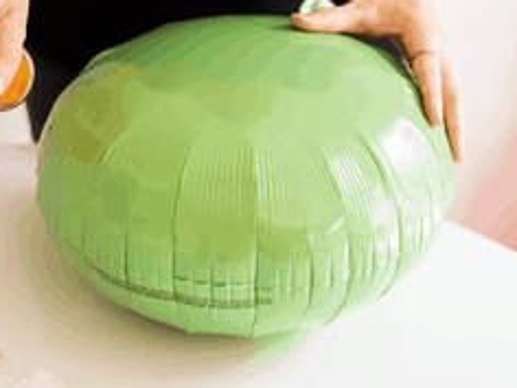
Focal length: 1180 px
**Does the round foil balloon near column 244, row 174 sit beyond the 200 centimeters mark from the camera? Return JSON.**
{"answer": false}

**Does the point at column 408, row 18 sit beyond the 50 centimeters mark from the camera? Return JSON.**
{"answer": true}

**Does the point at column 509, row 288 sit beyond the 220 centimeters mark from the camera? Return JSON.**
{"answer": false}

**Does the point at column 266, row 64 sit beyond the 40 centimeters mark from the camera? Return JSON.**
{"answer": true}

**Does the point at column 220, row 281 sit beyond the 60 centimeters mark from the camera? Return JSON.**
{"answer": true}

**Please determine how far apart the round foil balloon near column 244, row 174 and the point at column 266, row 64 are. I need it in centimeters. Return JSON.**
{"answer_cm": 11.5}

